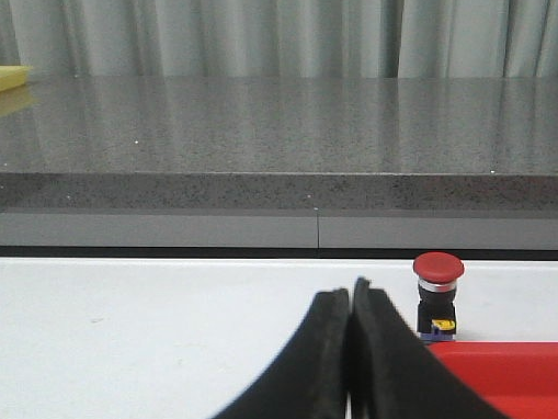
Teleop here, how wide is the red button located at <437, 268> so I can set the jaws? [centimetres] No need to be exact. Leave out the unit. 4
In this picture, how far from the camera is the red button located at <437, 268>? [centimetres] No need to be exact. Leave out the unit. 40
